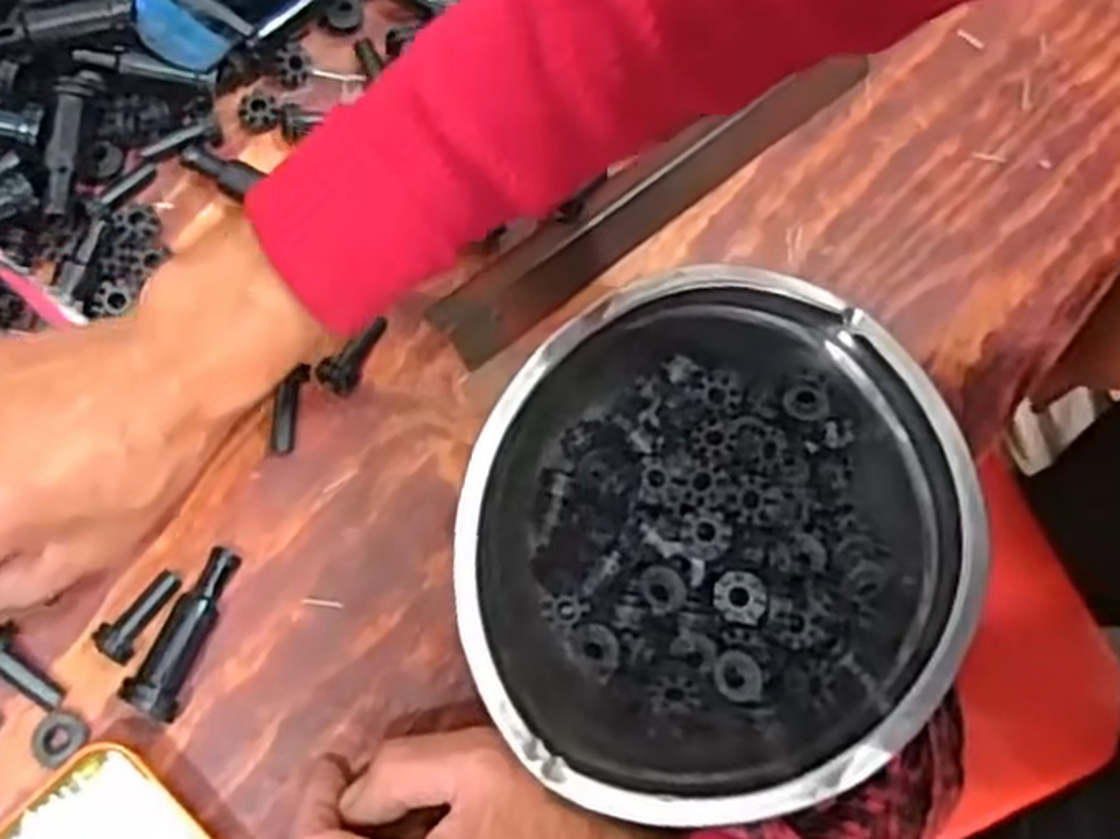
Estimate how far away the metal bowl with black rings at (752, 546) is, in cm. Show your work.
Endpoints: (720, 265), (720, 829)
True span ~ 22.6 cm
Span in pixels = 829 - 265 = 564 px
Focal length ~ 1110 px
Depth = focal length * true span / span in pixels = 1110 * 22.6 / 564 = 44.5 cm
